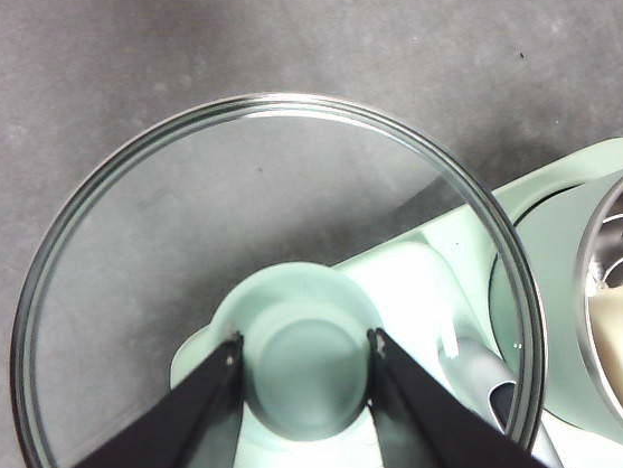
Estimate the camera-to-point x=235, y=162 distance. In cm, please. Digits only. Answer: 36.4
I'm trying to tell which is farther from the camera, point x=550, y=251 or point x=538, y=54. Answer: point x=538, y=54
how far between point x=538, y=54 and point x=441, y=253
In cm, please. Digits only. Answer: 21.8
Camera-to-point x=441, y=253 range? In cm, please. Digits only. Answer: 28.7
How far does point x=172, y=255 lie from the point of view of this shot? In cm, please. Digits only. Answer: 35.1
